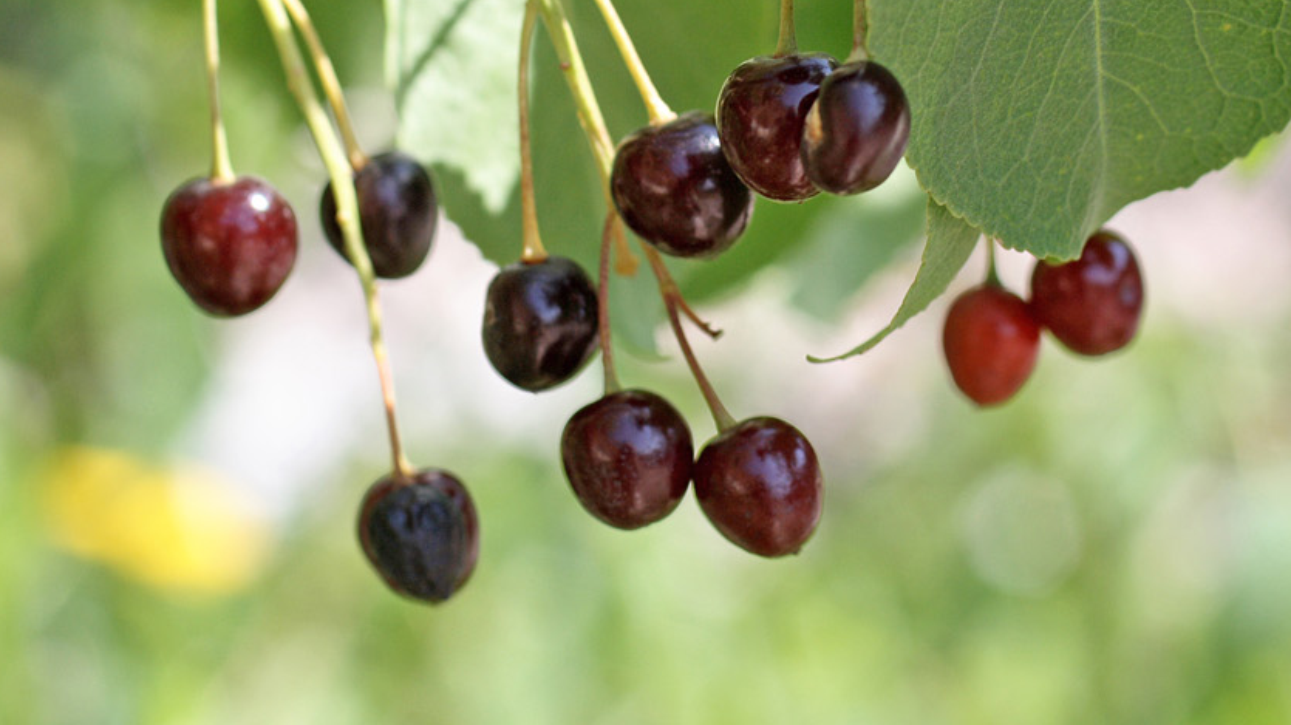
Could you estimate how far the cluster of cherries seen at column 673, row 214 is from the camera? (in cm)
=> It's roughly 12.6 cm from the lens.
